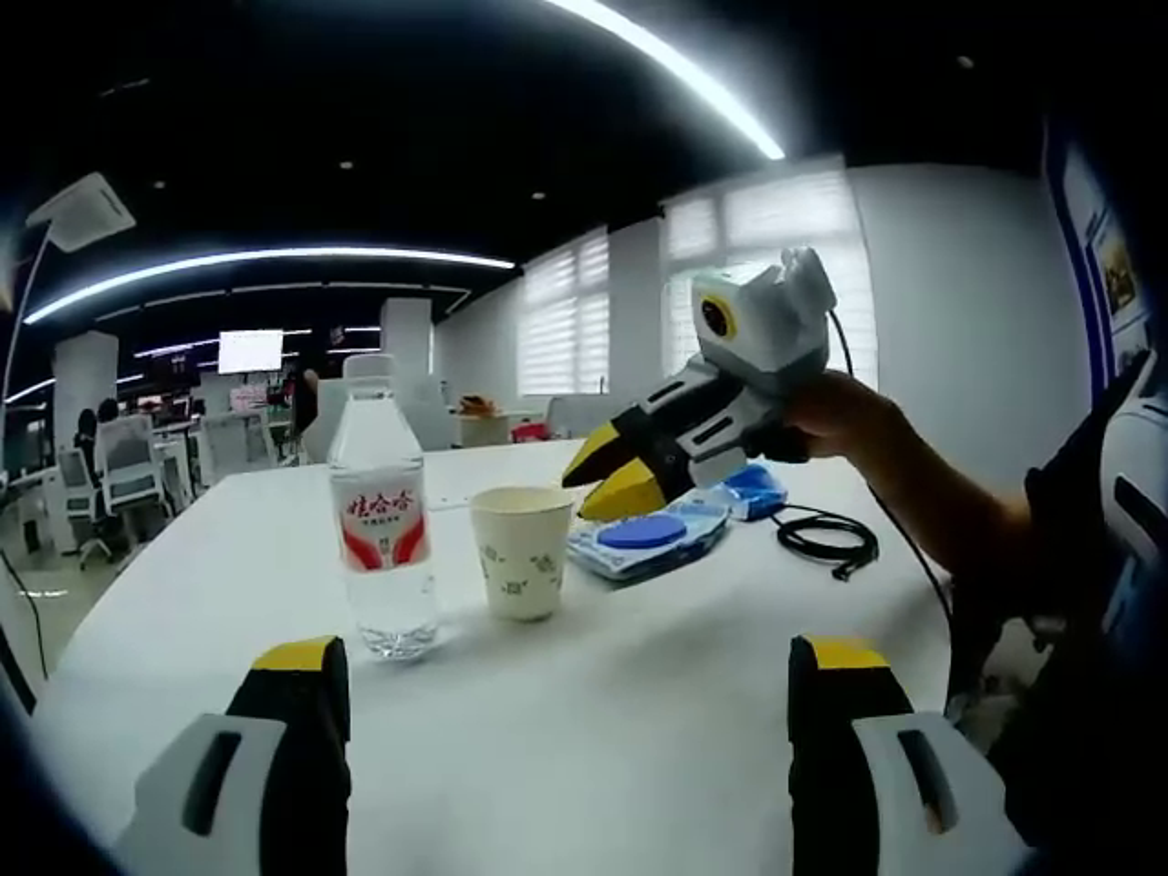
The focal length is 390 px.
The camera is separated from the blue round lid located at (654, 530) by 0.388 m.
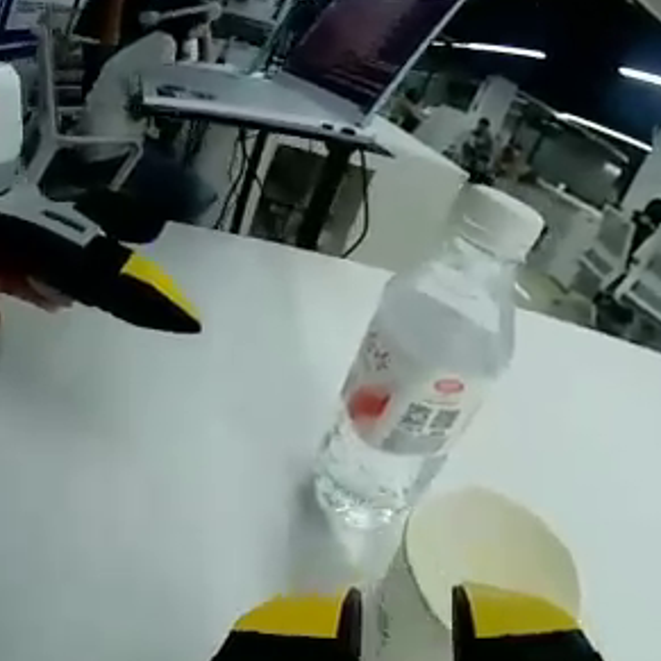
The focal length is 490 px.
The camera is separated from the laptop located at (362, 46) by 0.506 m.
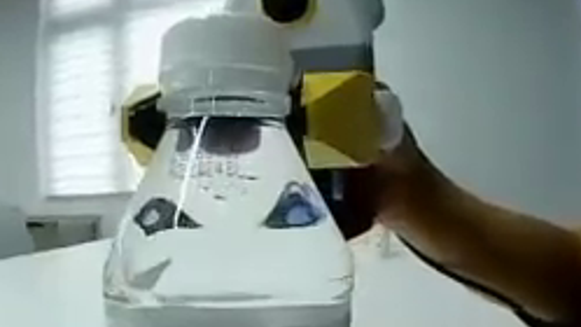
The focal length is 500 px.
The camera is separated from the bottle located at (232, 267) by 0.086 m.
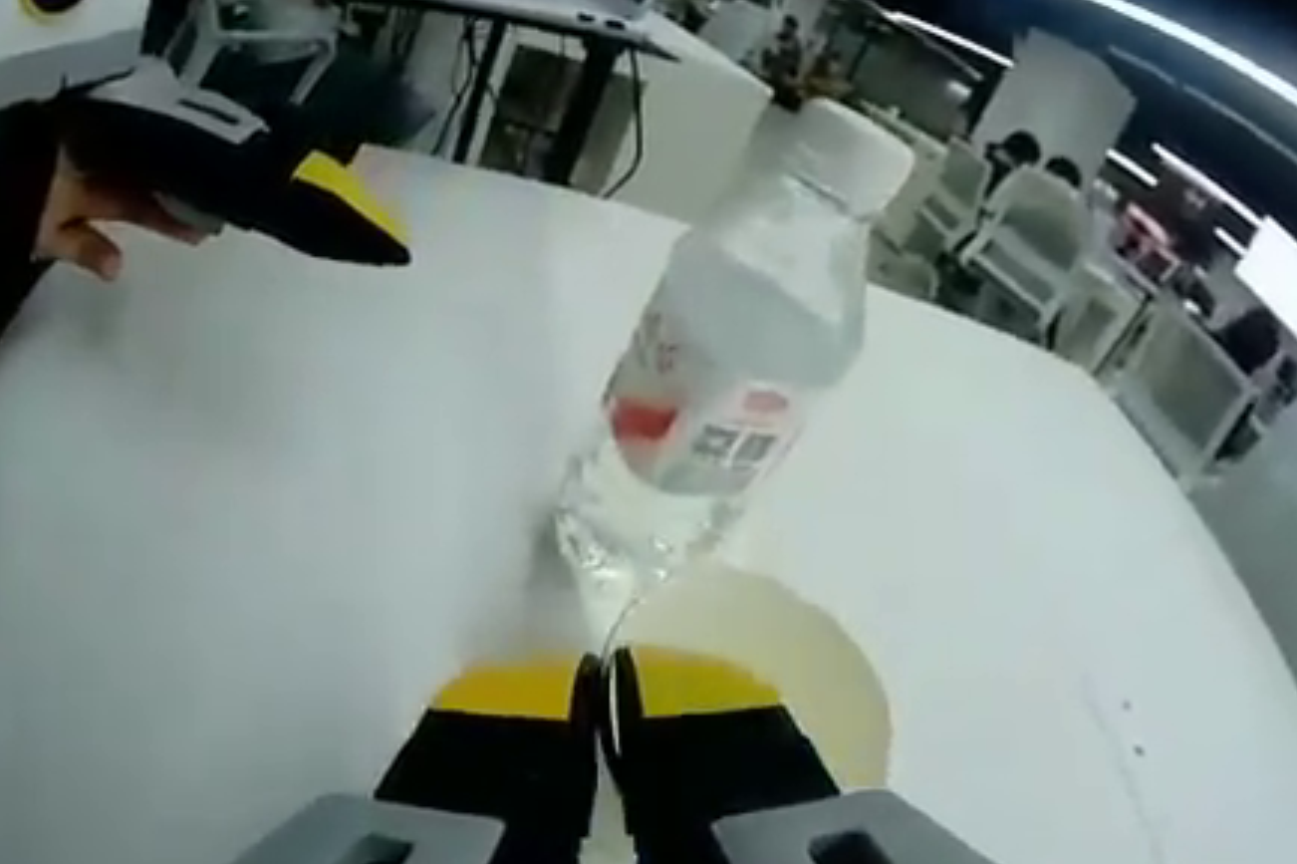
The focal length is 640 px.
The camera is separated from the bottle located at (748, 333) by 0.157 m.
